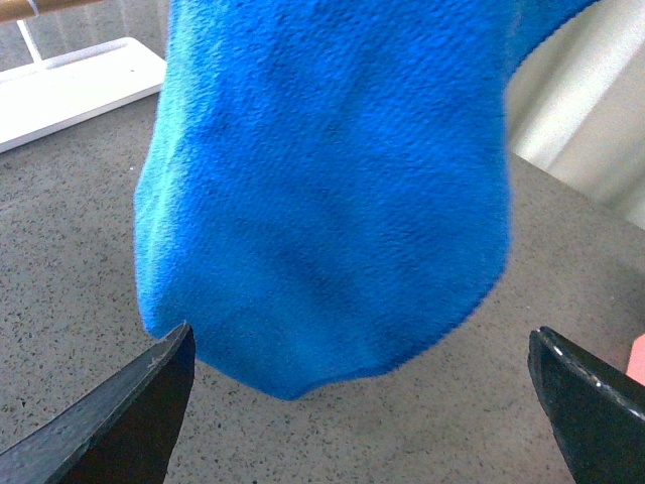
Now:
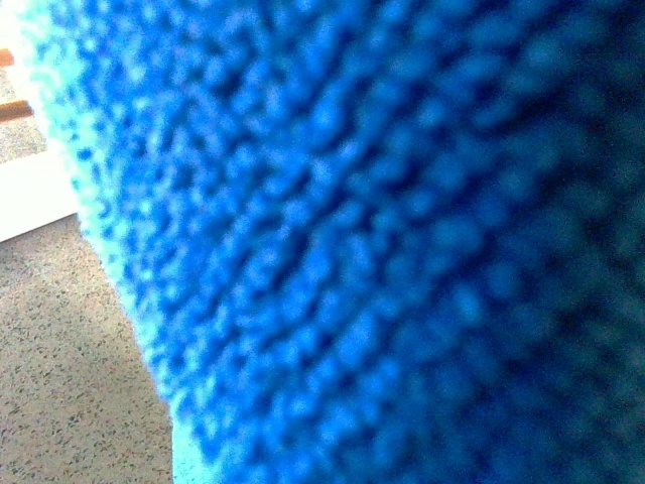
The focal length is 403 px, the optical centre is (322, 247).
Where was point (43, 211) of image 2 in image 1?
[89, 101]
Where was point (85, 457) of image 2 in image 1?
hidden
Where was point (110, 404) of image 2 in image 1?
hidden
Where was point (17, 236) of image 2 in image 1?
[70, 123]
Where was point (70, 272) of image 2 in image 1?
[123, 155]
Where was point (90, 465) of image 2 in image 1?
hidden
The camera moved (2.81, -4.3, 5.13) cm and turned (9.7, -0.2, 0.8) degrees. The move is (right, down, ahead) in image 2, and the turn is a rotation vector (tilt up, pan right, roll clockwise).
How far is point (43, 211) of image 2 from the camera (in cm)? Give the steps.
In image 1: (89, 101)
Lens distortion: small
Corrected for the turn = (89, 101) rotated by (-9.7, 0.2, -0.8) degrees = (100, 178)
Disparity in x = 100 − 43 = 57 px
Pixels from centre = 100 − 322 = -222 px
Depth = (focal length × move right − pixels from centre × move ahead) ÷ disparity = (403 × 2.81 − (-222) × 5.13) ÷ 57 = (1132.43 − (-1138.86)) ÷ 57 = 2271.29 ÷ 57 = 39.8 cm
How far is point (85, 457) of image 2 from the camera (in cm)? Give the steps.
In image 1: hidden, so can't triangulate
Depth by eye ≈ 25.4 cm
